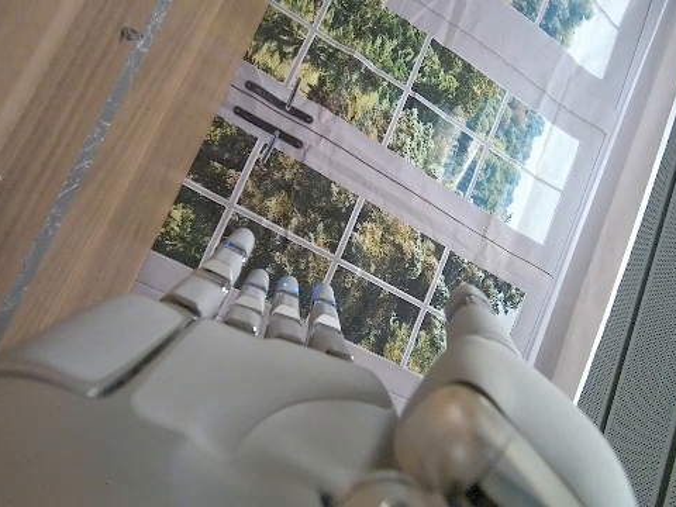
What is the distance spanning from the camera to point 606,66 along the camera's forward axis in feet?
2.307

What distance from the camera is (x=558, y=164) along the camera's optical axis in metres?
0.673

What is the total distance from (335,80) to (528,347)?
2.037ft

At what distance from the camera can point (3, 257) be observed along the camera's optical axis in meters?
0.213

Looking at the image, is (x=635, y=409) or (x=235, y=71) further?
(x=635, y=409)

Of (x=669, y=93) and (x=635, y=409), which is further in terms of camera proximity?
(x=635, y=409)

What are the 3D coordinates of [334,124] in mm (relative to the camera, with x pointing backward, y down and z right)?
(-561, -210, -6)

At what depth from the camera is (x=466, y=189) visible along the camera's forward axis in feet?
2.049

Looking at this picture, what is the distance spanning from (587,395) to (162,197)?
1.573 metres

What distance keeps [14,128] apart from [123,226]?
0.198 metres

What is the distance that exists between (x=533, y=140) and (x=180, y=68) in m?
0.659

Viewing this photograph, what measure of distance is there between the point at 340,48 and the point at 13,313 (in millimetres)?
569

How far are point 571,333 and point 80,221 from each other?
0.862 metres

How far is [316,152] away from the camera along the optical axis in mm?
551

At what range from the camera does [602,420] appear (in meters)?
1.144

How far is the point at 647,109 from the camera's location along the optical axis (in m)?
0.726

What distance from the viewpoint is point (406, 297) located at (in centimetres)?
58.9

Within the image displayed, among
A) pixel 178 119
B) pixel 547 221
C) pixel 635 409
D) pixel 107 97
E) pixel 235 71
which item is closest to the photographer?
pixel 107 97

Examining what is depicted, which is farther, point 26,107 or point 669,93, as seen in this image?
point 669,93

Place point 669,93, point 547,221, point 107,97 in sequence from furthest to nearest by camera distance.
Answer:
point 669,93
point 547,221
point 107,97

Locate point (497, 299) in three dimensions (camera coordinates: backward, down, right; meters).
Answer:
(-0.635, 0.087, 0.325)

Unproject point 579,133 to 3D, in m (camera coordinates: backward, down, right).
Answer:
(-0.686, -0.239, 0.520)

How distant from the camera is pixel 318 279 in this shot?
0.549 m
